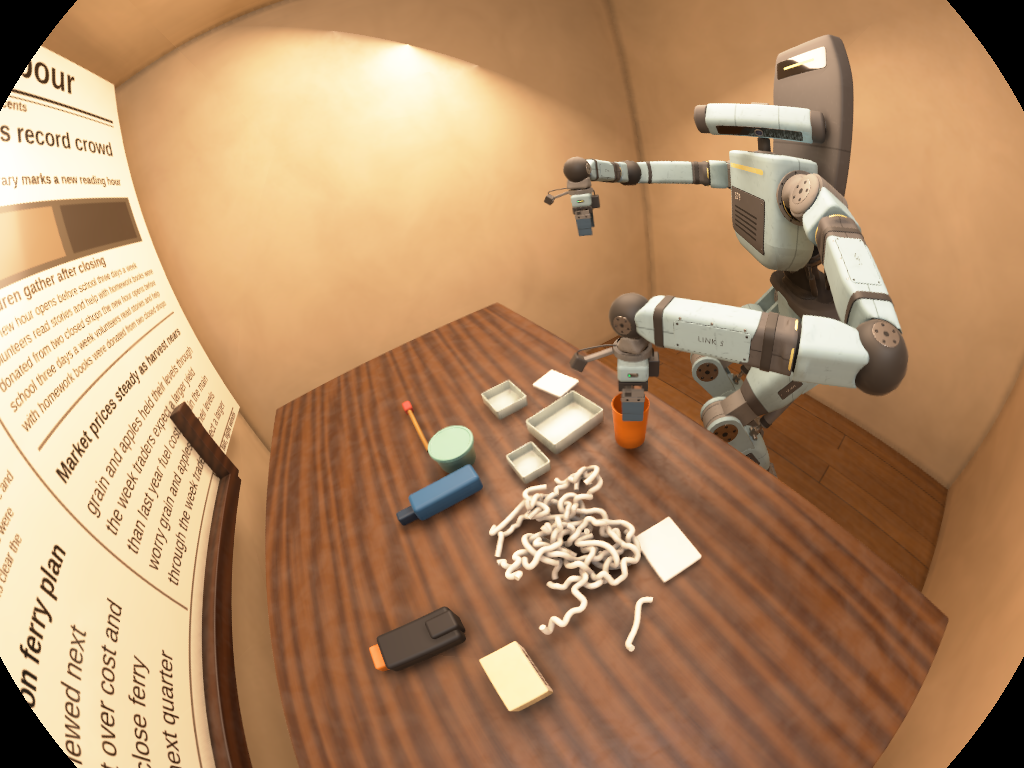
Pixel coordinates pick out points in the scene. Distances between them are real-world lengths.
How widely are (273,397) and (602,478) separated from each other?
5.202 feet

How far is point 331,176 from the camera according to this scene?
1.171 meters

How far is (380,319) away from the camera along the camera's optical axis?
1.586 meters

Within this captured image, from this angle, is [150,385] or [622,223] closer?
[150,385]

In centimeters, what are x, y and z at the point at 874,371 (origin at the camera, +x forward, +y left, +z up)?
(26.5, -44.8, 1.5)

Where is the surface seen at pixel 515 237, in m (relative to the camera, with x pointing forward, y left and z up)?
(1.731, -0.018, 0.771)

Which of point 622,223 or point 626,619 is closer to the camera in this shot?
point 626,619

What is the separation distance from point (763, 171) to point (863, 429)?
165.2 cm

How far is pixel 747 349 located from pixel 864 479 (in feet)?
5.201

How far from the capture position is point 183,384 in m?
0.803

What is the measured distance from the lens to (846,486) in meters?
1.040

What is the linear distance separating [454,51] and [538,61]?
466 mm

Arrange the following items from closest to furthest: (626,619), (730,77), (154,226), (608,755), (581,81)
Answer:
(608,755), (626,619), (154,226), (730,77), (581,81)

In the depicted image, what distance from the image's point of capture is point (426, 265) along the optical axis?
157.9 centimetres

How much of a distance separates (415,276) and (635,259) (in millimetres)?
1493

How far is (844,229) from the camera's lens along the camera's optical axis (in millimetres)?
363

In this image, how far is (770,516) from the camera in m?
0.479

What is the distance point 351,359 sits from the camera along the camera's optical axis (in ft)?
5.239

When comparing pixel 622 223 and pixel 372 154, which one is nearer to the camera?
pixel 372 154

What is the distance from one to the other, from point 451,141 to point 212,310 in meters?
1.341

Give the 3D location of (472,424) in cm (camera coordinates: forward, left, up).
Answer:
(87.0, 9.9, -10.2)

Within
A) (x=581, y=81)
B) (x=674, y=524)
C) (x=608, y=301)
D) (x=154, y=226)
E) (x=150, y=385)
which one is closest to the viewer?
(x=674, y=524)

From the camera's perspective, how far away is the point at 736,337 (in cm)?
40.0
